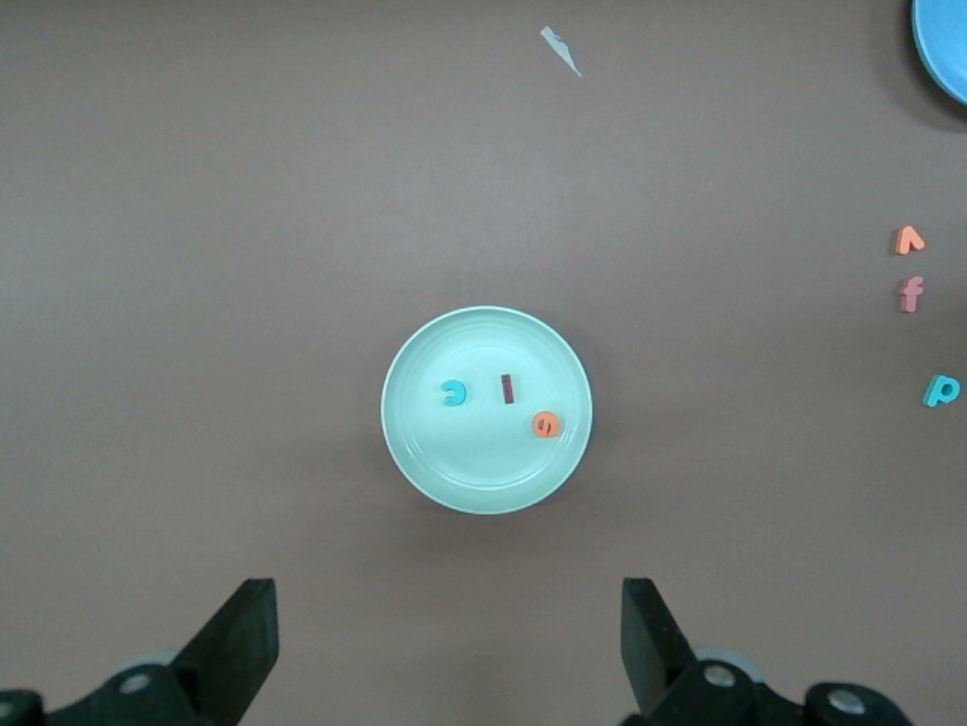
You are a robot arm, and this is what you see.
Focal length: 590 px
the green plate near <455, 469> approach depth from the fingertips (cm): 40
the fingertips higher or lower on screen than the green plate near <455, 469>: lower
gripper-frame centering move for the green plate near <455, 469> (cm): 2 to the left; 7 down
